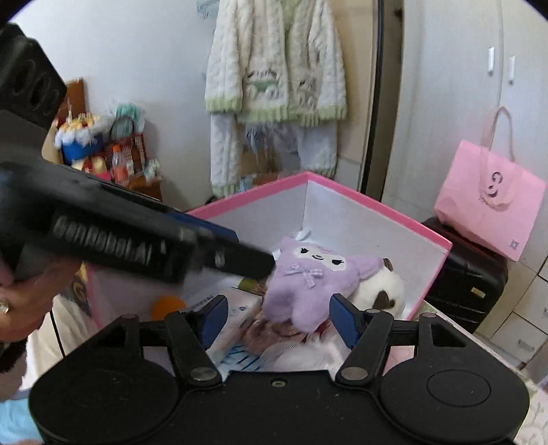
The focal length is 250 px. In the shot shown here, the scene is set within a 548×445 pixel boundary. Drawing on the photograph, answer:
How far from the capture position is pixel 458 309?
0.605 m

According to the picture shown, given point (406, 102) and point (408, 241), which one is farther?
point (406, 102)

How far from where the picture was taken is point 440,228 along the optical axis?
0.674 meters

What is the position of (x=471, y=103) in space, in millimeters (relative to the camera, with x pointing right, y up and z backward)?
(594, 428, -525)

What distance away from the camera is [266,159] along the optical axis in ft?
4.915

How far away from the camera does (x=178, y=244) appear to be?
0.085 m

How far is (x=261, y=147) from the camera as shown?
144.1 cm

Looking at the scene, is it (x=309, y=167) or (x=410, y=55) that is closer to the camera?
(x=410, y=55)

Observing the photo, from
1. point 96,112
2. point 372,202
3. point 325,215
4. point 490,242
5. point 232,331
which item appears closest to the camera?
point 232,331

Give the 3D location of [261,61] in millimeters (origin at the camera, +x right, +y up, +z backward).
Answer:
(-54, 610, -704)

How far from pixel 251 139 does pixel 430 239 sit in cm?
132.0

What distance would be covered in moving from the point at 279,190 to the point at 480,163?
0.649 meters

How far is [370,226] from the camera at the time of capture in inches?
11.20

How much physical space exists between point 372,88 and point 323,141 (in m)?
0.329

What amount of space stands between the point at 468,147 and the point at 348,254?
0.606 meters

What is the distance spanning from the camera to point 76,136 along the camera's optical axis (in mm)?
756

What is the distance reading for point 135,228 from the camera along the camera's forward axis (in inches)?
2.99
